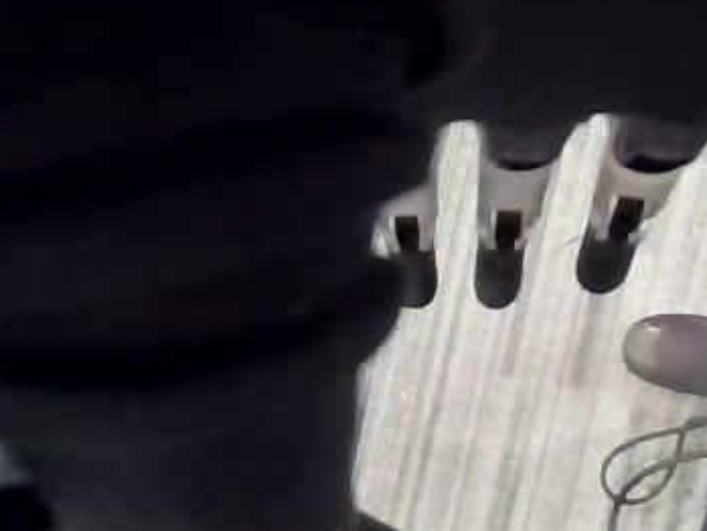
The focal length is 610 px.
Q: Depth check: which is nearer the camera, the point at x=695, y=7 or the point at x=675, y=373?
A: The point at x=695, y=7, it seems.
Q: Camera distance of the point at x=568, y=21?
A: It's 7 centimeters away.
Q: Please tell me the depth of the point at x=616, y=375 as seen from the camera.
A: Roughly 55 centimeters.
Q: Roughly how far is the point at x=185, y=203 from the point at x=616, y=375 in the actual scene?
A: ~58 centimeters
Q: Need depth of the point at x=616, y=159 from the camera.
A: Somewhere near 14 centimeters.
Q: What is the distance between the camera and the point at x=450, y=104?
A: 7 centimeters or so.
